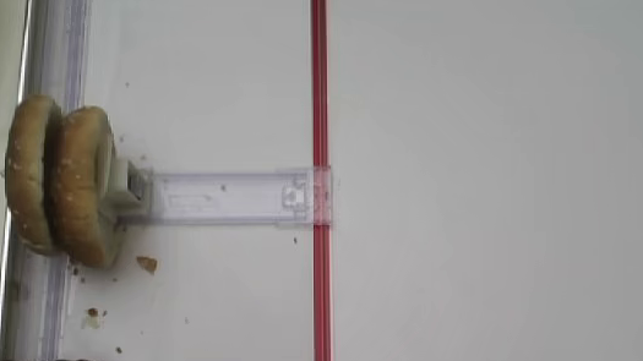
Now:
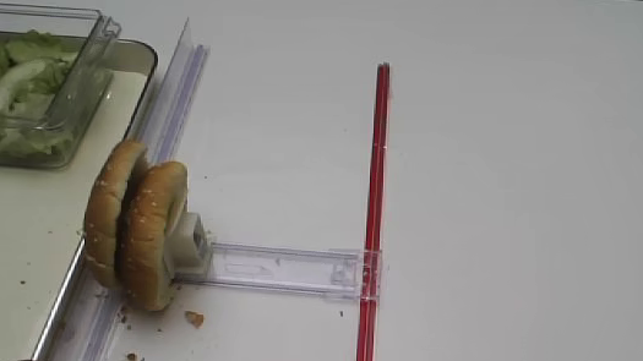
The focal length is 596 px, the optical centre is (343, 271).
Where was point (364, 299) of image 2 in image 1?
[317, 223]
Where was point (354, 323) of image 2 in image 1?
[309, 249]
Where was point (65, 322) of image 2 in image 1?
[16, 281]
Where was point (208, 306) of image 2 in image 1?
[159, 247]
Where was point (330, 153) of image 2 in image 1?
[264, 40]
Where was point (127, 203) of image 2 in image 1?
[49, 178]
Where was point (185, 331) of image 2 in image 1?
[140, 277]
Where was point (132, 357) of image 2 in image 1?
[94, 312]
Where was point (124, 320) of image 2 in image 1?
[75, 272]
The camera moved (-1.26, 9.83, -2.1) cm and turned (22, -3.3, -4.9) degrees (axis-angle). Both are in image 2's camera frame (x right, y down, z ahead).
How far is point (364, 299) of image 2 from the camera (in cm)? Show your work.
In image 1: (317, 223)
Lens distortion: small
With the camera's turn undone = (317, 223) rotated by (-22, 3.3, 4.9) degrees = (346, 457)
Disparity in y = 457 - 299 = 158 px
Pixels from centre = 457 - 271 = 186 px
Depth = (focal length * move down - pixels from centre * move ahead) / disparity = (596 * 9.83 - 186 * (-2.1)) / 158 = (5858.68 - (-390.6)) / 158 = 6249.28 / 158 = 39.6 cm
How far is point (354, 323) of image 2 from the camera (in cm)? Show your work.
In image 1: (309, 249)
Lens distortion: small
With the camera's turn undone = (309, 249) rotated by (-22, 3.3, 4.9) degrees = (335, 485)
Disparity in y = 485 - 323 = 162 px
Pixels from centre = 485 - 271 = 214 px
Depth = (focal length * move down - pixels from centre * move ahead) / disparity = (596 * 9.83 - 214 * (-2.1)) / 162 = (5858.68 - (-449.4)) / 162 = 6308.08 / 162 = 38.9 cm
